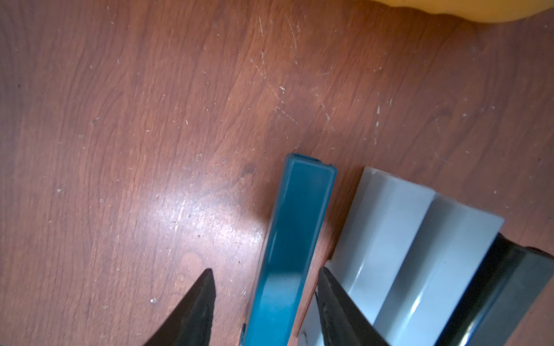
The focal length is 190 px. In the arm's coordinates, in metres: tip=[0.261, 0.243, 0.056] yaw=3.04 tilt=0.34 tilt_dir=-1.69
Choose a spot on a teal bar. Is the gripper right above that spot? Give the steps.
Teal bar: pixel (288, 239)
Going straight down, the gripper lands at: (270, 261)
Gap right in the picture ≈ 0.009 m
Gap up in the picture ≈ 0.012 m
Picture right, in the arm's axes = (cos(yaw), sin(yaw)) = (cos(3.04), sin(3.04)) = (-0.995, 0.101)
Picture up, in the arm's axes = (-sin(yaw), cos(yaw)) = (-0.101, -0.995)
Move = gap right · picture right + gap up · picture up = 0.009 · (-0.995, 0.101) + 0.012 · (-0.101, -0.995) = (-0.010, -0.011) m
New position = tip + move = (0.261, 0.243) + (-0.010, -0.011) = (0.251, 0.232) m
Length of the move = √((-0.010)² + (-0.011)²) = 0.015 m
Lined up (within 0.02 m)? 0.015 < 0.02, so yes
